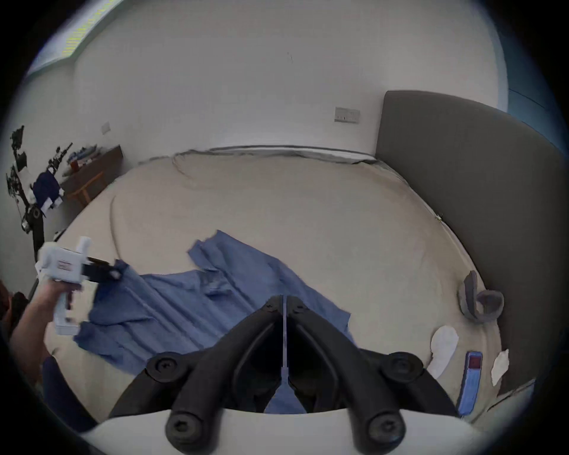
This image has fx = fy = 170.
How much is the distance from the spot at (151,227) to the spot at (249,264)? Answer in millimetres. Estimated: 385 millimetres.
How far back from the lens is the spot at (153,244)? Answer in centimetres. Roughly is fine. Estimated at 39 centimetres.
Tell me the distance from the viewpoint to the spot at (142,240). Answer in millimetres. 398 millimetres, roughly.
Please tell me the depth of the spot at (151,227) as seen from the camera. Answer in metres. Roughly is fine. 0.45 metres, roughly.
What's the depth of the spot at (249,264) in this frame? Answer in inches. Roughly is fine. Depth: 14 inches.
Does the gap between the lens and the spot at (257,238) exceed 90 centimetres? No.
